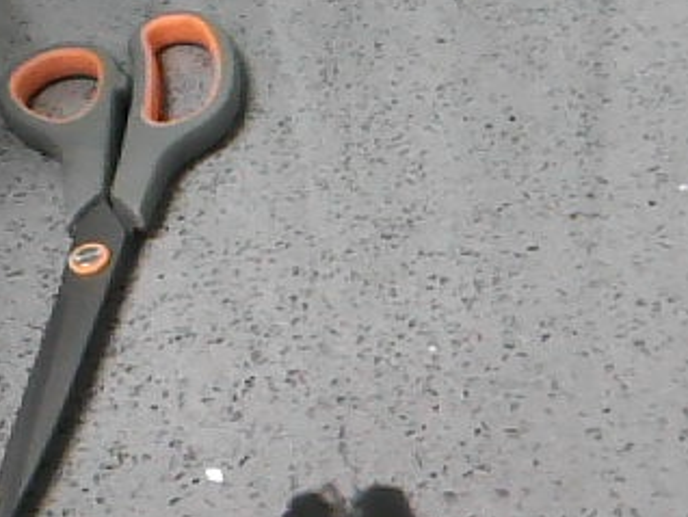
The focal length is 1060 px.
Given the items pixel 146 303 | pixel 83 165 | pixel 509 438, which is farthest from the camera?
pixel 83 165

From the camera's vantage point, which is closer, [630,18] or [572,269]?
[572,269]

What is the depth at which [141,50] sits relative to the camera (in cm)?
35.2

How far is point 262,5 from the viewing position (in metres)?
0.39

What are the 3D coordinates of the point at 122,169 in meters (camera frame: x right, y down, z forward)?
(-0.064, -0.025, 0.306)

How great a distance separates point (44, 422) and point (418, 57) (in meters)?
0.17

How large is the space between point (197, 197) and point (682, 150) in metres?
0.14

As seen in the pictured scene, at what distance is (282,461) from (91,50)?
17.8cm

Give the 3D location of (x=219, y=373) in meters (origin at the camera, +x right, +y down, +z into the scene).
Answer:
(-0.030, 0.028, 0.258)

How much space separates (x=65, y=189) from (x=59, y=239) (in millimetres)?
15

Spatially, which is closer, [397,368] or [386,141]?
[397,368]

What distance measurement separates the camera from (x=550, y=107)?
12.60 inches

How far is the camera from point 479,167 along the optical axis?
0.30m

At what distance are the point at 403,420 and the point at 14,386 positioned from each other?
98 millimetres

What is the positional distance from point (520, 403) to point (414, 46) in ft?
0.51

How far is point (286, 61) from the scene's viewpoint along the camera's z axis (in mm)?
356

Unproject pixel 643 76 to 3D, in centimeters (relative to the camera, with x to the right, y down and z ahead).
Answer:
(9.1, -5.5, 32.5)

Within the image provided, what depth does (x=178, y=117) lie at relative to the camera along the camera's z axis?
0.34 meters

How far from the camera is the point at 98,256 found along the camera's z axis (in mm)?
281

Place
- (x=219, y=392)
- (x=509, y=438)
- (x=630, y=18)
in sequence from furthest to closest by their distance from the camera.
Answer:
1. (x=630, y=18)
2. (x=219, y=392)
3. (x=509, y=438)

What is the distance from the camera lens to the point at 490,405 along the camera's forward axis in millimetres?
240

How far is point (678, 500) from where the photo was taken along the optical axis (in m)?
0.22

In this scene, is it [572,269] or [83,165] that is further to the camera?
[83,165]
